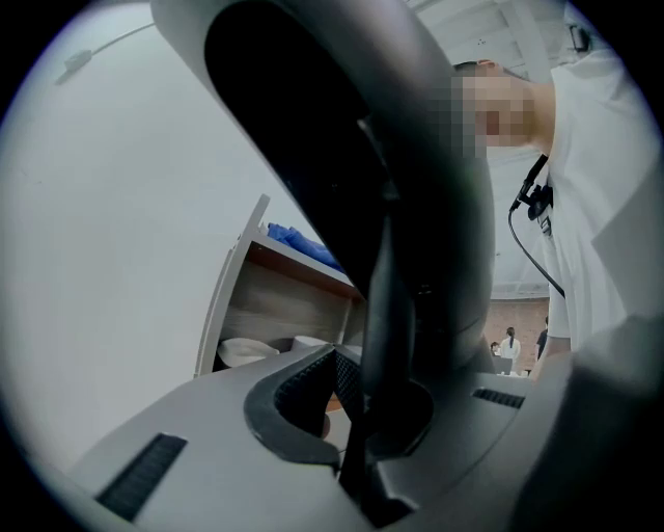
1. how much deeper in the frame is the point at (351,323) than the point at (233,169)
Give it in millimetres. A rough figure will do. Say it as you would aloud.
One hundred twenty-one millimetres.
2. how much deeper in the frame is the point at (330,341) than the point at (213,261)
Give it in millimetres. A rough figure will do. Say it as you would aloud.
One hundred thirty-two millimetres.
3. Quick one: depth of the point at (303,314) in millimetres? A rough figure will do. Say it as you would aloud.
Three hundred forty-seven millimetres.
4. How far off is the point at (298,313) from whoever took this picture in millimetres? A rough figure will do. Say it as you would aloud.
Three hundred thirty-nine millimetres.
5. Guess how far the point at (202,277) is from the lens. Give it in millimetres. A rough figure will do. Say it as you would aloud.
Two hundred thirty-seven millimetres.
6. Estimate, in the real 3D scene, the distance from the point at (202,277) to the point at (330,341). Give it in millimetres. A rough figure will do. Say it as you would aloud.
Three hundred twenty-two millimetres.
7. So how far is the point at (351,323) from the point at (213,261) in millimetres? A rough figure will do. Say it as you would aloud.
Three hundred fifty-four millimetres.
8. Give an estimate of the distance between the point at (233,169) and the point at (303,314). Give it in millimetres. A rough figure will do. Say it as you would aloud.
Three hundred sixty-seven millimetres.
